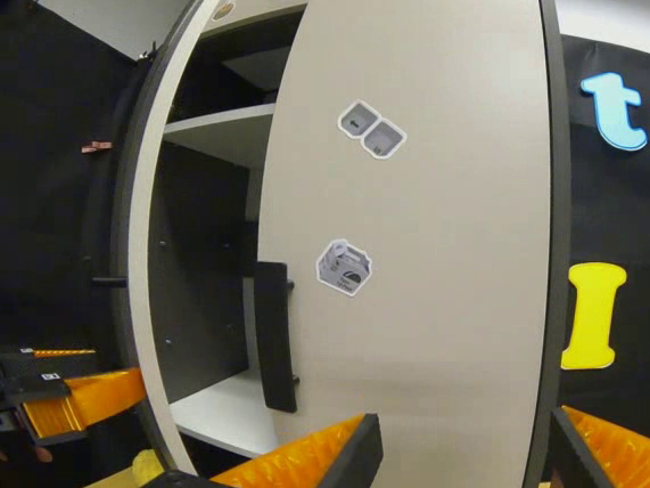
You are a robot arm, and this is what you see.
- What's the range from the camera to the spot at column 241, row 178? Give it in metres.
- 0.574 m.
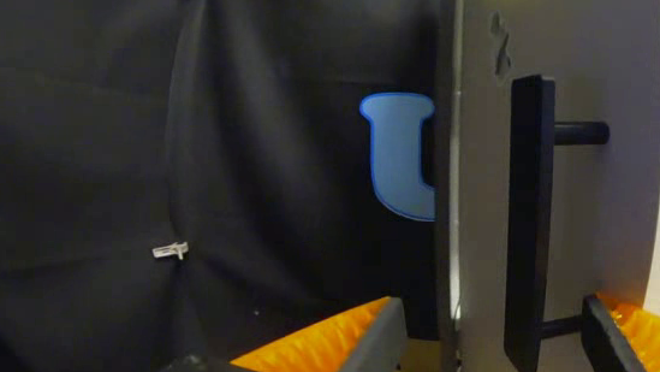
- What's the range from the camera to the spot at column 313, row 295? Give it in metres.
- 0.964 m.
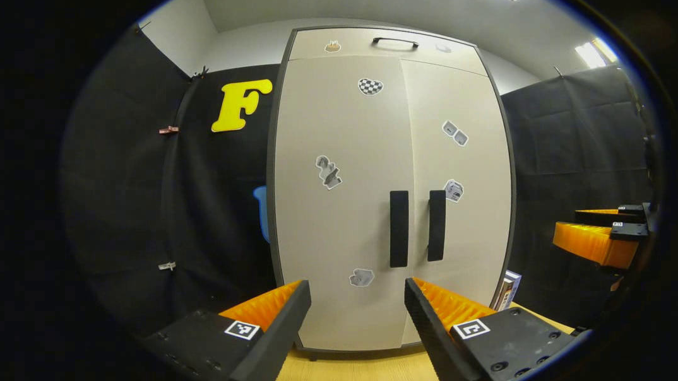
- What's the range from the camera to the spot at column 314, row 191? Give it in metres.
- 0.328 m.
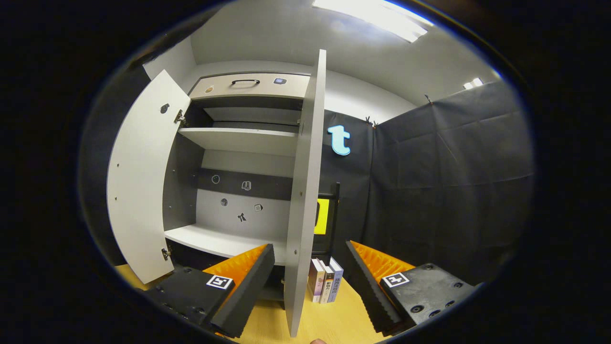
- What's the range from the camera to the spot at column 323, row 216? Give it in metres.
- 0.771 m.
